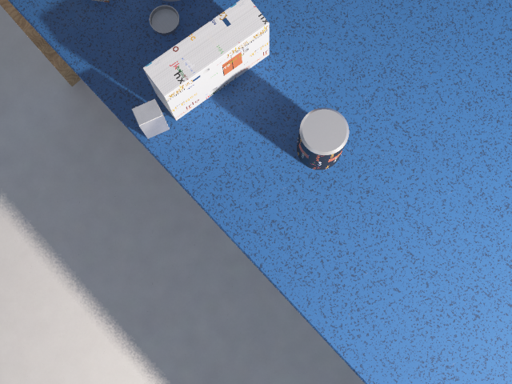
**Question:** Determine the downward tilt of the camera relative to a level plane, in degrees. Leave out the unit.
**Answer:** 79

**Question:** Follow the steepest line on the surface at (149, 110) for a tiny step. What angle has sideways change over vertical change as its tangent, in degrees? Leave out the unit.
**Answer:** 90

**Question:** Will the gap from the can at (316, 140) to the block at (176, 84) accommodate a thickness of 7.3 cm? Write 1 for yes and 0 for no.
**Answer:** 1

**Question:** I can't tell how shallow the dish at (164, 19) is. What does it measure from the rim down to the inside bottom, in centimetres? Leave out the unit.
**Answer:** 0.9

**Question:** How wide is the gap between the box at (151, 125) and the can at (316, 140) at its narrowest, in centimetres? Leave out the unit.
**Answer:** 21.4

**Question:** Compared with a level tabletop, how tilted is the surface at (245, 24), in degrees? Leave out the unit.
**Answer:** 0

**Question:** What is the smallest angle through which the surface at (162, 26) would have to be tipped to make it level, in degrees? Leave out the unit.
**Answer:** 0

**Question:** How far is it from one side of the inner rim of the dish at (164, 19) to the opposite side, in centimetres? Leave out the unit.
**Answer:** 4.8

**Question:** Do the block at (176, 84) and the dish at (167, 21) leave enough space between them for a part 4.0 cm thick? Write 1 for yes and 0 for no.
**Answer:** 1

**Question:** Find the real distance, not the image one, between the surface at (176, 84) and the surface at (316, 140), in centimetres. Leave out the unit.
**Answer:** 22.5

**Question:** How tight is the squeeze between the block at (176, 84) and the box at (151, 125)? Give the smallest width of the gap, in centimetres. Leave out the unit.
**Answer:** 1.1

